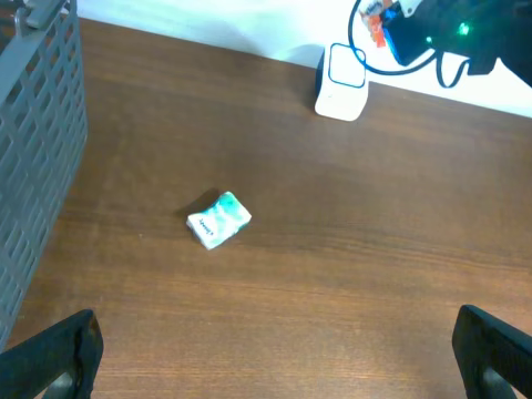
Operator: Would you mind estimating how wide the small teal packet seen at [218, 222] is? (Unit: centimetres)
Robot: 4.9 cm.
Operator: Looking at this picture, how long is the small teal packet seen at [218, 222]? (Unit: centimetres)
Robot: 7.4 cm.
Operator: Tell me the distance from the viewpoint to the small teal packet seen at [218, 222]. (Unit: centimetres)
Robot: 48.6 cm.
